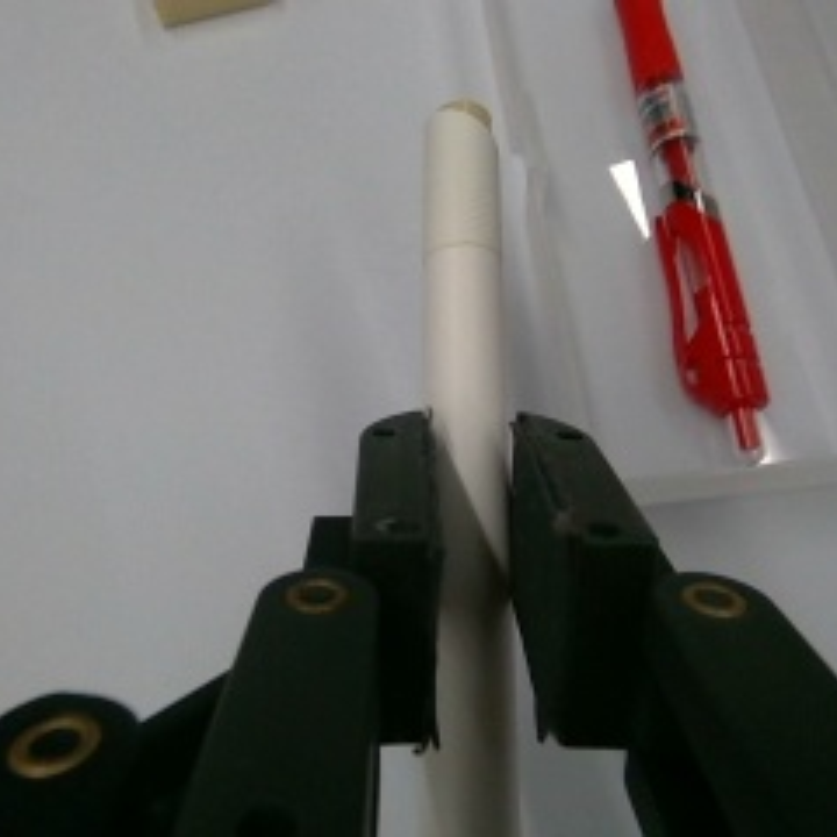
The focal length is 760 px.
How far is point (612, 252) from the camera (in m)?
0.179
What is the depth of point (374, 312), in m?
0.178
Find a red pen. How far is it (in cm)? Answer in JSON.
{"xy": [720, 367], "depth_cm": 15.8}
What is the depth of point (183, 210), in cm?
19.4
